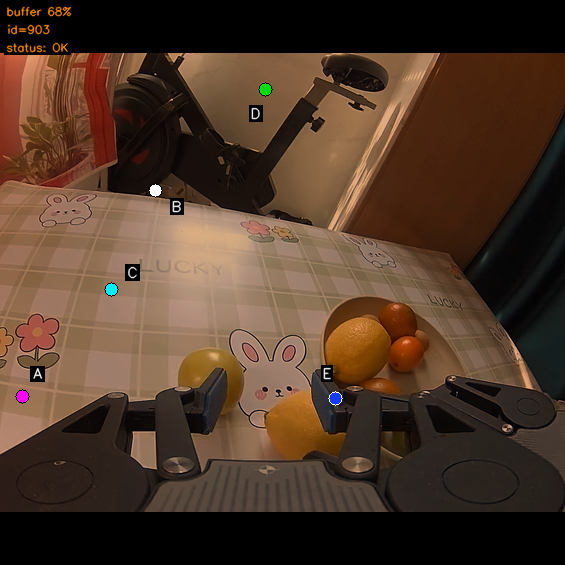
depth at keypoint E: 10.6 cm
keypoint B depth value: 120.4 cm
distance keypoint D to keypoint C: 114.3 cm
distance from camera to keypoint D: 106.1 cm
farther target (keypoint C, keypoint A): keypoint C
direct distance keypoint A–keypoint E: 21.0 cm
